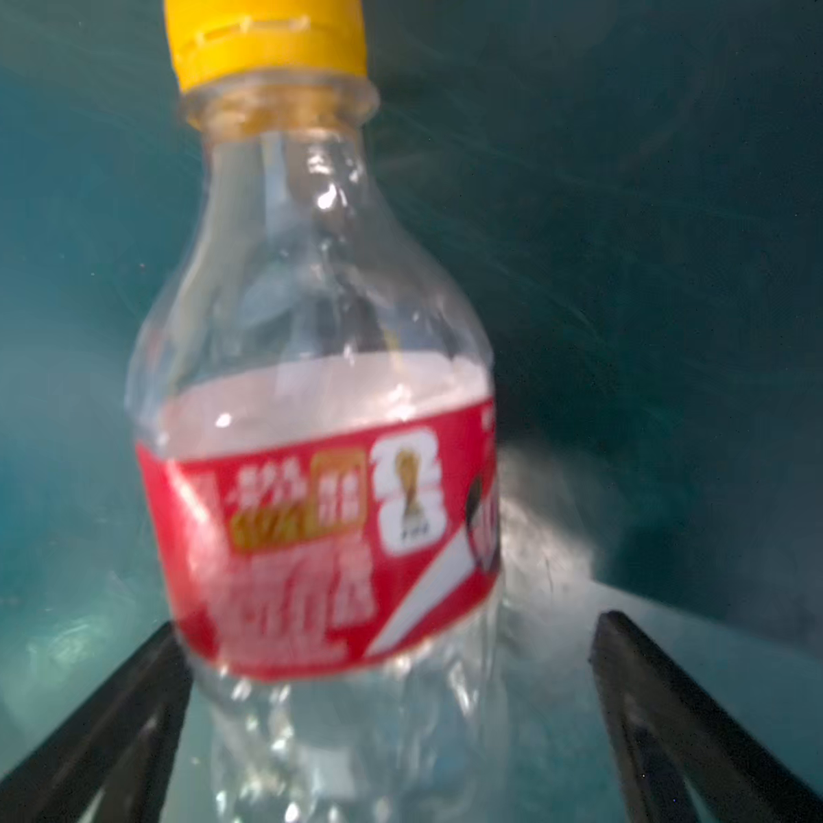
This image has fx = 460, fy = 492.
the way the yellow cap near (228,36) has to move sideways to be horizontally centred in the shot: right.
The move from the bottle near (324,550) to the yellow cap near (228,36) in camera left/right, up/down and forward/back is 14 mm to the left, 66 mm up and 2 mm forward.
